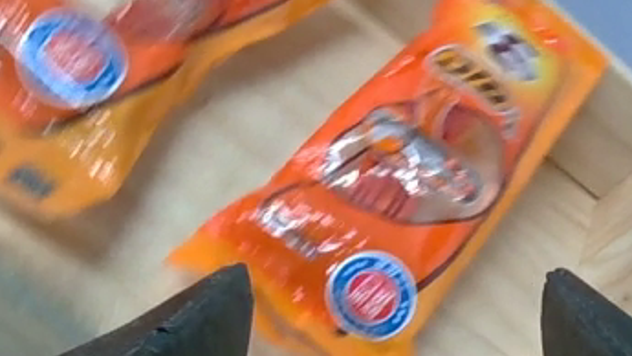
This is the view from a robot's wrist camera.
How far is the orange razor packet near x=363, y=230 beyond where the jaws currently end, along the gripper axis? around 4.4 centimeters
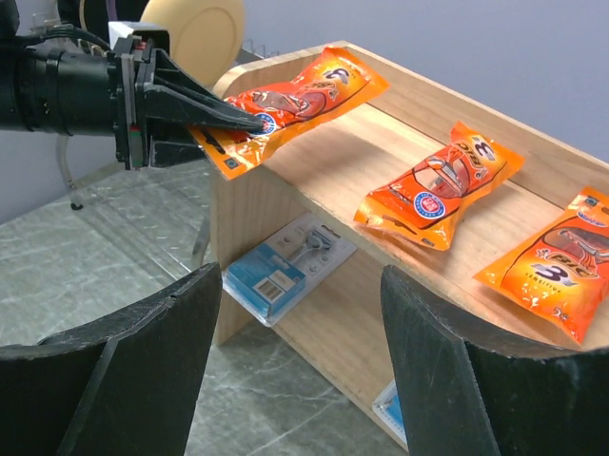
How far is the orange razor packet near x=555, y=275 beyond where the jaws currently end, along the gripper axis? around 5.7 centimeters
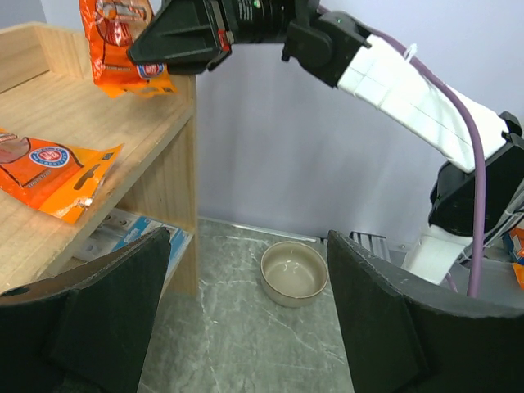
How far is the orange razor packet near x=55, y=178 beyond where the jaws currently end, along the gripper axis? around 7.1 centimeters
